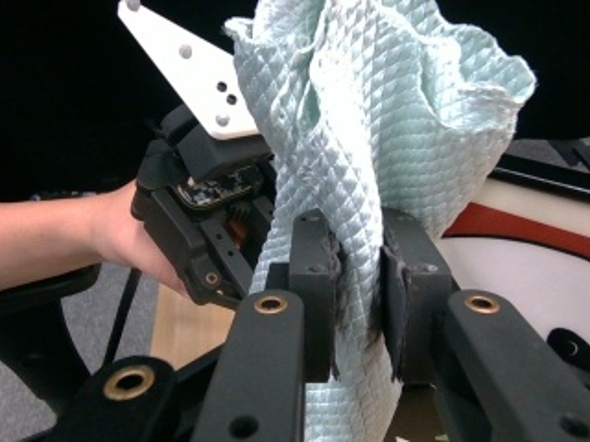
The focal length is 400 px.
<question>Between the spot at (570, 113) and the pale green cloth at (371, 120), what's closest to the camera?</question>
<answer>The pale green cloth at (371, 120)</answer>
